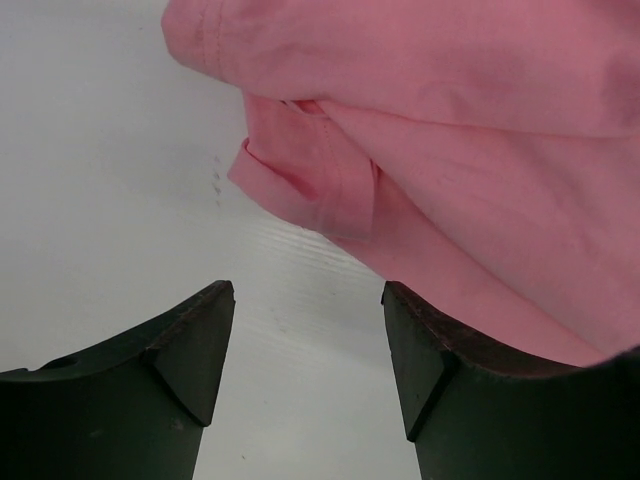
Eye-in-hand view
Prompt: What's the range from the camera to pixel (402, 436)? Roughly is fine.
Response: 22 cm

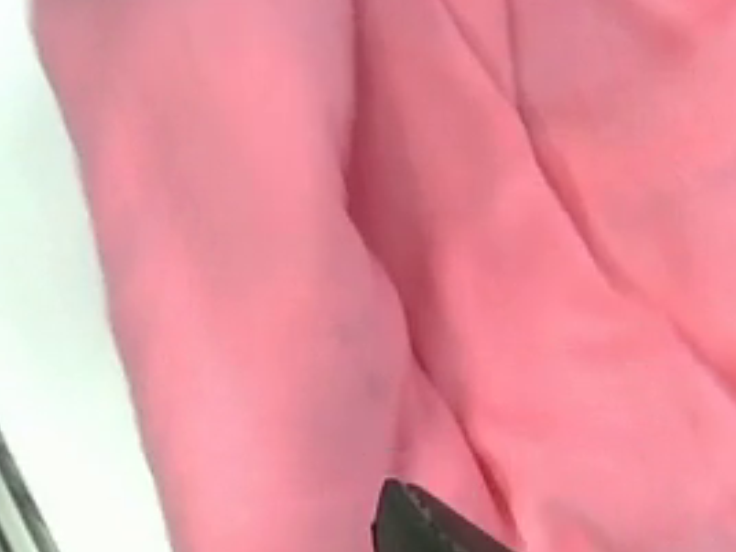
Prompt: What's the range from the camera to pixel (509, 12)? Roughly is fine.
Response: 24 cm

